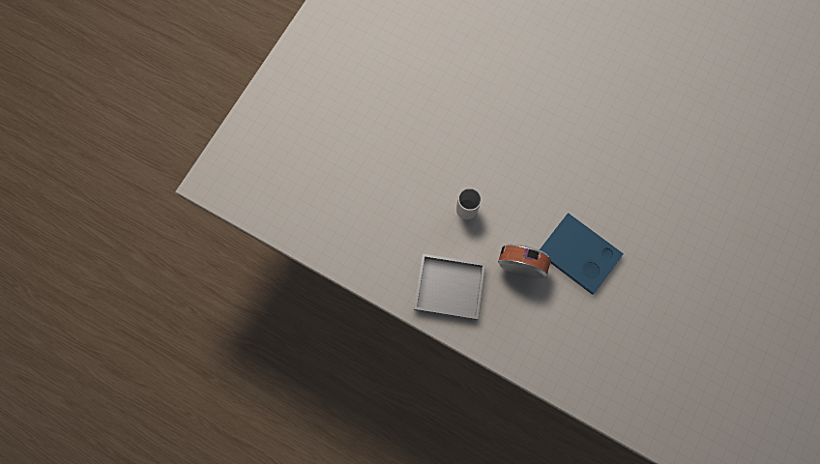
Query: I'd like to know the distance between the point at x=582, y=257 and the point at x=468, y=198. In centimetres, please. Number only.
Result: 22.6
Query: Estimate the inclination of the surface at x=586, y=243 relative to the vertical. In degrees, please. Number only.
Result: 90
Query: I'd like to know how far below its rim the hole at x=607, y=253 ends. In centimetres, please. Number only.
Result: 0.4
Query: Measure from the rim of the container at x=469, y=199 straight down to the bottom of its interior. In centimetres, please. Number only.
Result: 6.4
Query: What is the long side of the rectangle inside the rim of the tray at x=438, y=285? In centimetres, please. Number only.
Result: 10.2
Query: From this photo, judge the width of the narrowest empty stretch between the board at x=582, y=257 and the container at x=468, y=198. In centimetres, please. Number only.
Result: 12.8
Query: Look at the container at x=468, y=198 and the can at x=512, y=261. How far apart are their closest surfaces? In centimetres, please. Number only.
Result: 7.7
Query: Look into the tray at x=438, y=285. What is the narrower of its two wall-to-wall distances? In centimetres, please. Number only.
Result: 8.9
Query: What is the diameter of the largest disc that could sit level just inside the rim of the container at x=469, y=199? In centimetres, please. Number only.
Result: 3.7
